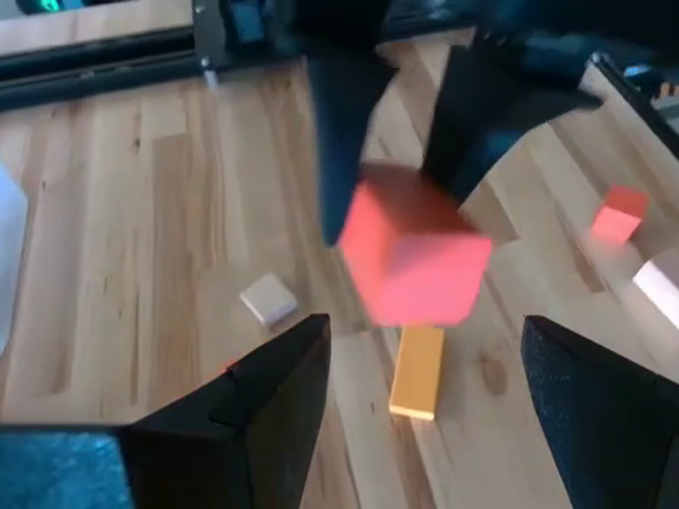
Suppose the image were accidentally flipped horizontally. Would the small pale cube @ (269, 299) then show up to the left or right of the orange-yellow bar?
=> Right.
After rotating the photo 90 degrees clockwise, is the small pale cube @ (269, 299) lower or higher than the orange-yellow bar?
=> Higher.
